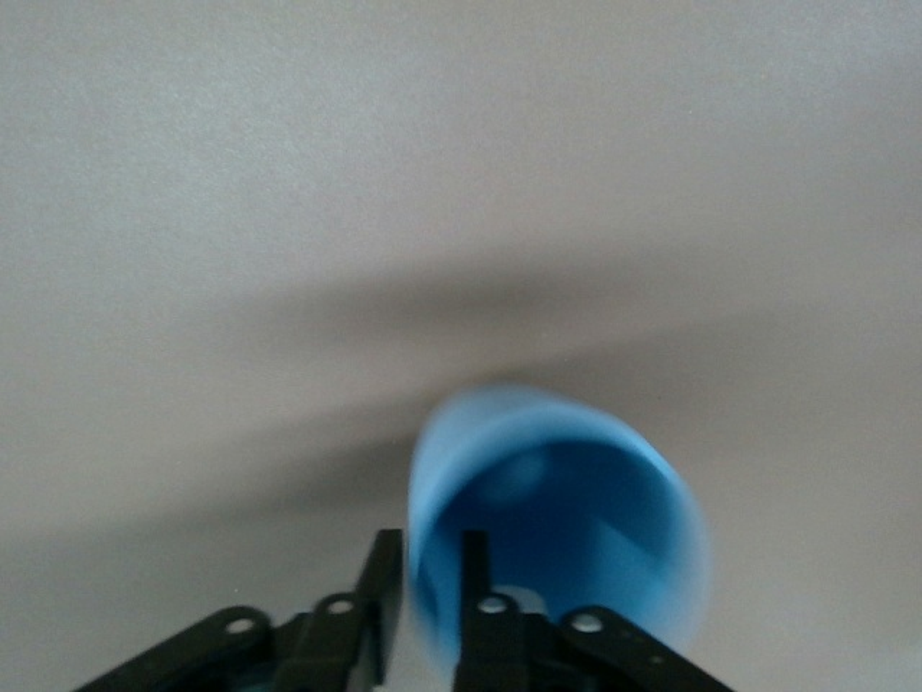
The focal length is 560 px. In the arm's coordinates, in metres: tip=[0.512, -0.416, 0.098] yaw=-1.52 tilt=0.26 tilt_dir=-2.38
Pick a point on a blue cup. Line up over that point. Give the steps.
Blue cup: at (562, 526)
Going straight down, the gripper lands at: (430, 563)
Error right in the picture: about 0.059 m
Error up in the picture: about -0.028 m (measured in the arm's xy plane; from this camera angle, the point appears above the landing spot)
Picture right, in the arm's axes = (cos(yaw), sin(yaw)) = (cos(-1.52), sin(-1.52)) = (0.051, -0.999)
Picture up, in the arm's axes = (-sin(yaw), cos(yaw)) = (0.999, 0.051)
Move = error right * picture right + error up * picture up = 0.059 * (0.051, -0.999) + (-0.028) * (0.999, 0.051) = (-0.025, -0.060) m
Goal = tip + move = (0.512, -0.416) + (-0.025, -0.060) = (0.487, -0.476) m
Length of the move = sqrt((-0.025)^2 + (-0.060)^2) = 0.065 m
Lined up before moving (within 0.02 m)? 0.065 >= 0.02, so no
